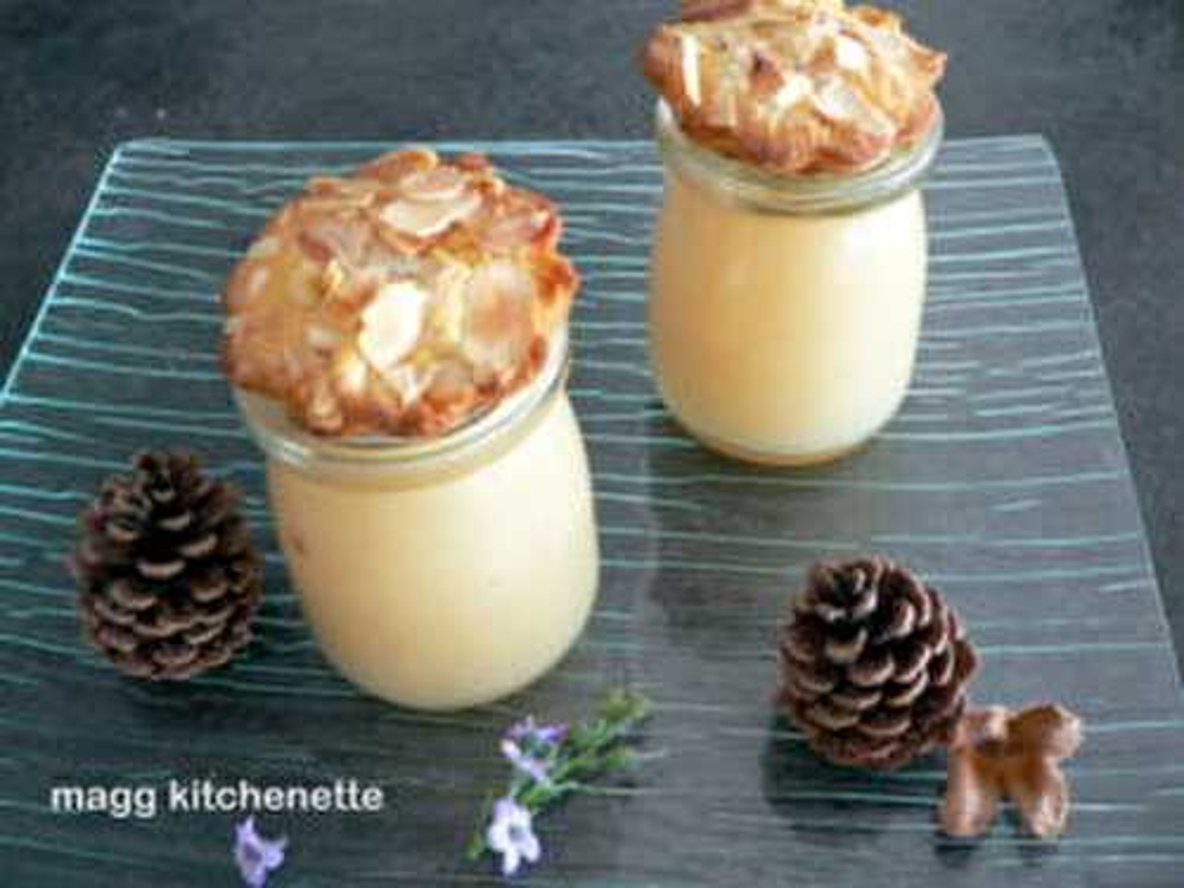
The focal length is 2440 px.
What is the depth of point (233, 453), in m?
0.578
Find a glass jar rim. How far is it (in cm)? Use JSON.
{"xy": [403, 448], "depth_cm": 46.0}
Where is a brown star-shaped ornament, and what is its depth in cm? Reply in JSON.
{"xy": [1009, 768], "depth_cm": 50.8}
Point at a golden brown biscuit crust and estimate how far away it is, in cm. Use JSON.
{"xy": [399, 297], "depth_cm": 46.2}
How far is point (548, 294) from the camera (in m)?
0.472
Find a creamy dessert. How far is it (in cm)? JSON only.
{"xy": [420, 427], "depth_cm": 45.5}
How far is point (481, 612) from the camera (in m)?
0.498
